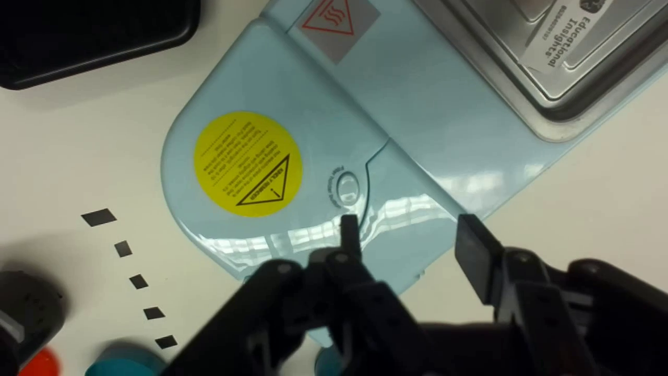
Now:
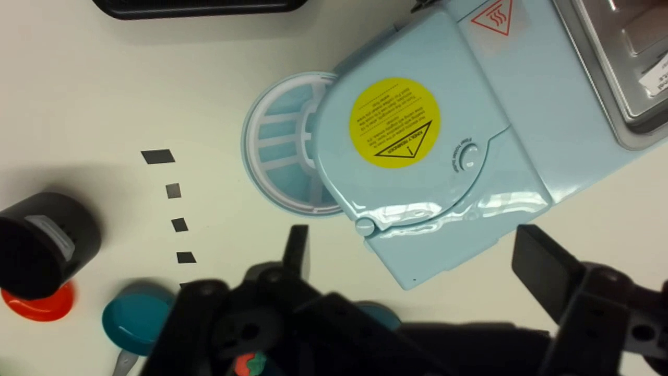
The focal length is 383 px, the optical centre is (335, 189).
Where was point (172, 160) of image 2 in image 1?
[113, 218]
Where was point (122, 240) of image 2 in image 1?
[88, 305]
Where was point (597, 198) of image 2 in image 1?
[590, 179]
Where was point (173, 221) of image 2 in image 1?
[131, 279]
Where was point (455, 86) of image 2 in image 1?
[304, 109]
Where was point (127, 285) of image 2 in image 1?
[105, 348]
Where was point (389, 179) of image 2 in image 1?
[263, 229]
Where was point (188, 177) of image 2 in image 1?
[133, 233]
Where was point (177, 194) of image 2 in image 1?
[128, 251]
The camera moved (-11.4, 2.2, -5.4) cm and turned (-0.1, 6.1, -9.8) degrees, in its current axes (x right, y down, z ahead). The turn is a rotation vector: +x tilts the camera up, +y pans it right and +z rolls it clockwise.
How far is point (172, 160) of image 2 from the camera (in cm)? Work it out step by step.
Same point in image 1: (113, 218)
Lens distortion: small
With the camera's turn undone = (113, 218) rotated by (0.1, -6.1, 9.8) degrees = (53, 175)
Parallax in x = 53 - 172 = -119 px
Pixels from centre = 53 - 335 = -282 px
Depth = (focal length * move right - pixels from centre * move ahead) / parallax = (383 * (-11.4) - (-282) * (-5.4)) / (-119) = (-4366.2 - 1522.8) / (-119) = -5889 / (-119) = 49.5 cm
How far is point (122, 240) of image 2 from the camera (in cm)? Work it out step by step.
Same point in image 1: (88, 305)
Lens distortion: small
With the camera's turn undone = (88, 305) rotated by (0.1, -6.1, 9.8) degrees = (8, 263)
Parallax in x = 8 - 122 = -114 px
Pixels from centre = 8 - 335 = -327 px
Depth = (focal length * move right - pixels from centre * move ahead) / parallax = (383 * (-11.4) - (-327) * (-5.4)) / (-114) = (-4366.2 - 1765.8) / (-114) = -6132 / (-114) = 53.8 cm
